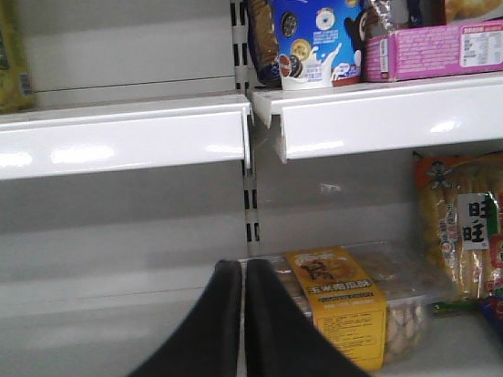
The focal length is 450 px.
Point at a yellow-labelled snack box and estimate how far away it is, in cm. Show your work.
Position in the image: (343, 286)
Opposite edges: (313, 249), (422, 336)
Size in the image = sqrt((422 - 313)^2 + (336 - 249)^2) = 139 px
Real size ≈ 15.2 cm
Depth = focal length * real size / size in the image = 450 * 15.2 / 139 = 49.2 cm
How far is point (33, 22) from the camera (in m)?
0.562
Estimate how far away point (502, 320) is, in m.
0.497
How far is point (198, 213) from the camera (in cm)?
63.0
